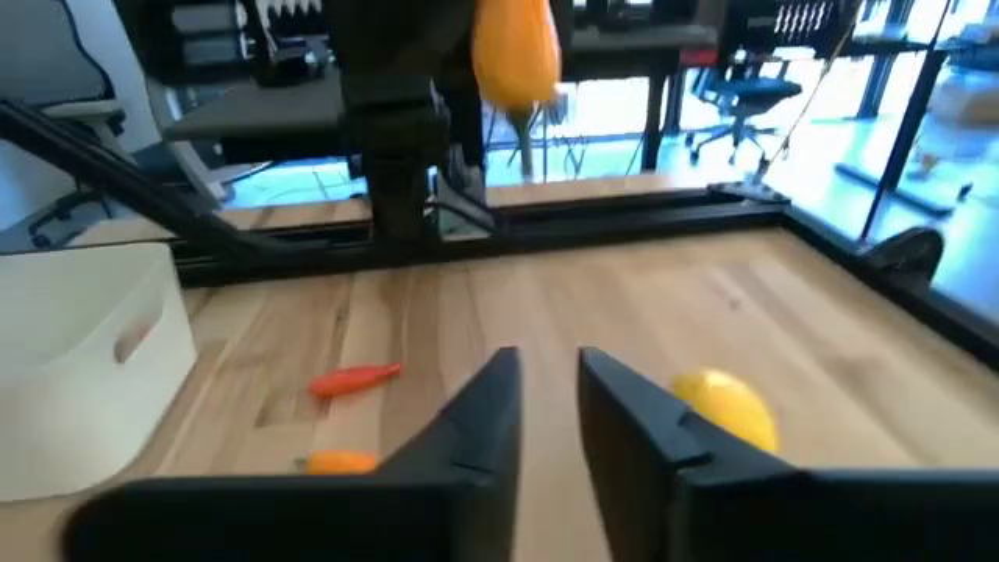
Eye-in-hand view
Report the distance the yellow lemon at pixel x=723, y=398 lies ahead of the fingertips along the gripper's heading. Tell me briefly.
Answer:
0.111 metres from the fingertips.
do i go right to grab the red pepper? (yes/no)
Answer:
no
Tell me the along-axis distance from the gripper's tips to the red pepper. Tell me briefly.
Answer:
0.181 metres in the pointing direction.
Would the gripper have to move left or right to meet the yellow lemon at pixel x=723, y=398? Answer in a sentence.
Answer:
Pretty sure it's right.
